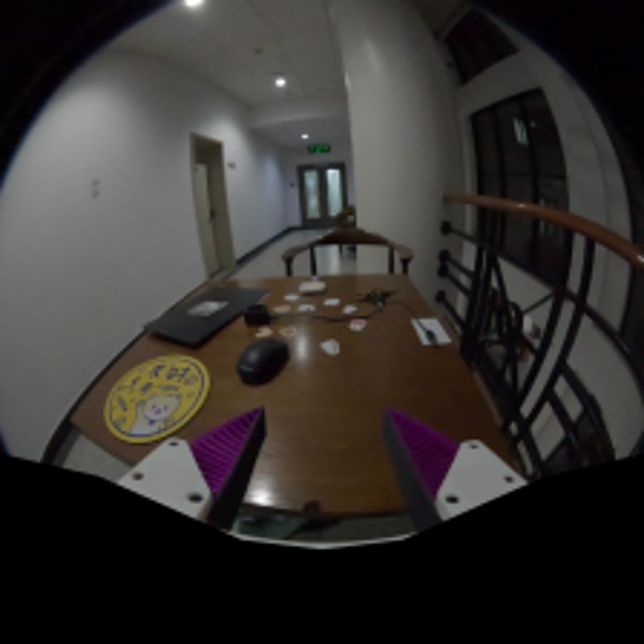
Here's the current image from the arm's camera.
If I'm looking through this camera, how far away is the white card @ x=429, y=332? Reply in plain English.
That's 18.4 inches.
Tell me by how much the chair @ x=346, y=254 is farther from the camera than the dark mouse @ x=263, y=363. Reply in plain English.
The chair @ x=346, y=254 sits 156.5 inches further back.
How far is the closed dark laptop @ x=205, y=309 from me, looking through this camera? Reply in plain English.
It's 24.1 inches away.
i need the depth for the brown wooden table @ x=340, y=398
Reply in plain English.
Roughly 13.2 inches.
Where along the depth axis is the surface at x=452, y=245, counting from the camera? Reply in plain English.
About 59.8 inches.
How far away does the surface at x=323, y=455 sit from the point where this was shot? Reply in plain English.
The surface at x=323, y=455 sits about 9.9 inches away.
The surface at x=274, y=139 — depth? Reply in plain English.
Close to 183.4 inches.
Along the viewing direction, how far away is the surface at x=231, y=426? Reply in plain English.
Roughly 4.7 inches from the viewpoint.
